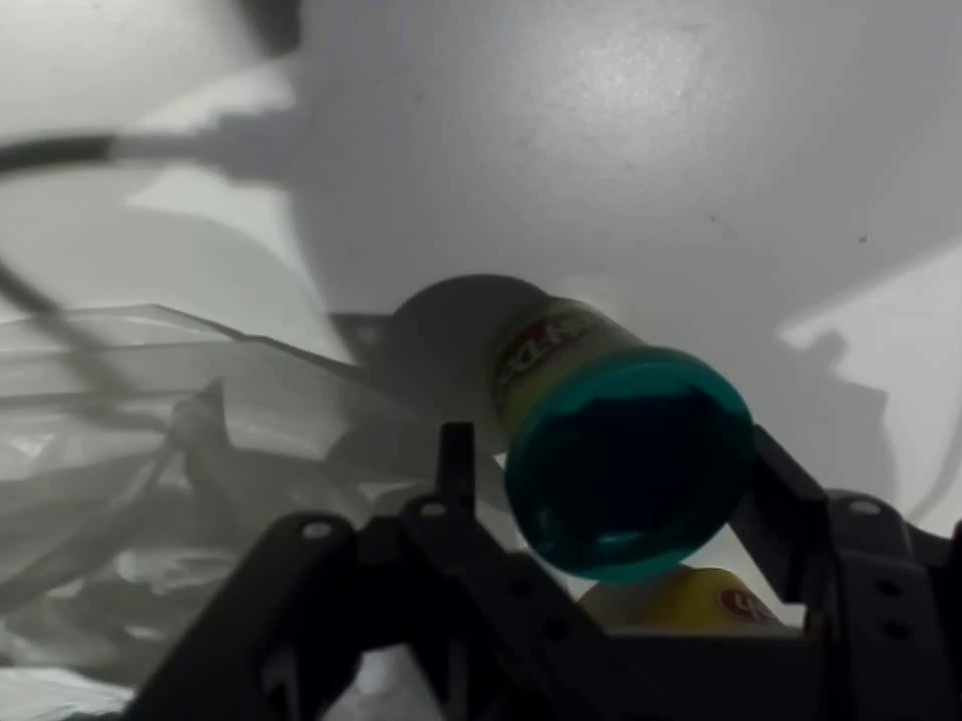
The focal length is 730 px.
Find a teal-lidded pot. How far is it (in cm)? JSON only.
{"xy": [628, 429], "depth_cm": 14.7}
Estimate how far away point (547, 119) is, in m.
0.166
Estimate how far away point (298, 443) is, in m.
0.170
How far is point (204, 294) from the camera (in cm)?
16.8
